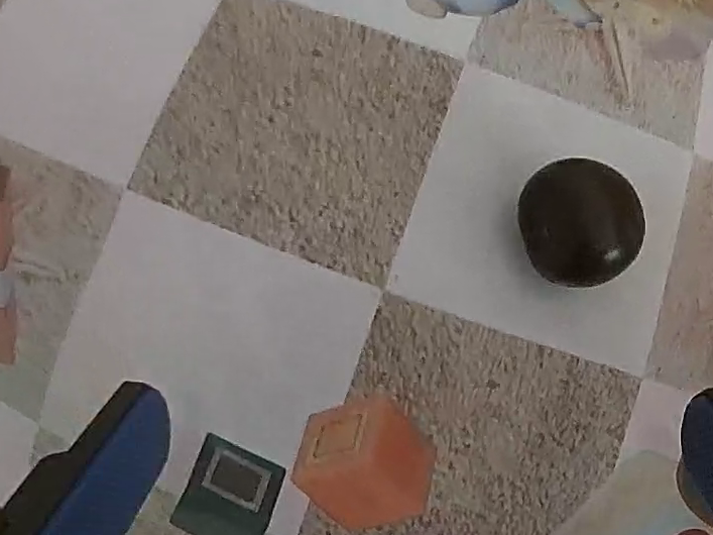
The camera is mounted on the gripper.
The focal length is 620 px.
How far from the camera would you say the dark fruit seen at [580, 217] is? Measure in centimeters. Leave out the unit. 12.7
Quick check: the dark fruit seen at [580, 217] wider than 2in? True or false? false
